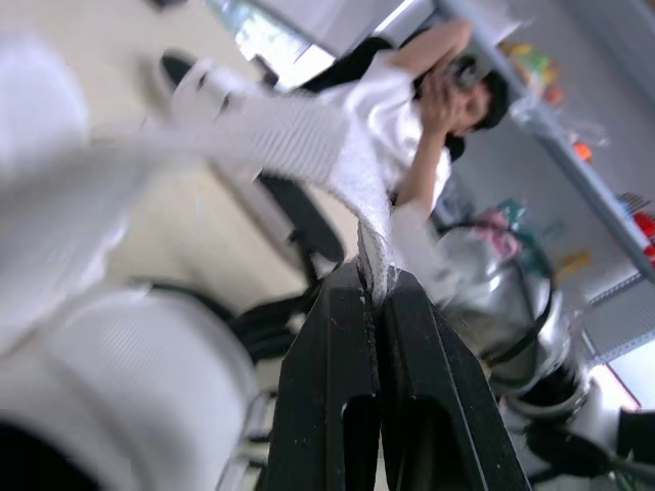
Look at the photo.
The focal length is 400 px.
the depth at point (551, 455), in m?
Point (551, 455) sits about 0.319m away.
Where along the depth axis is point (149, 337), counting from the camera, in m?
I'd estimate 0.147m.
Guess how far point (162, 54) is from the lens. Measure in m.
Depth: 0.398m.
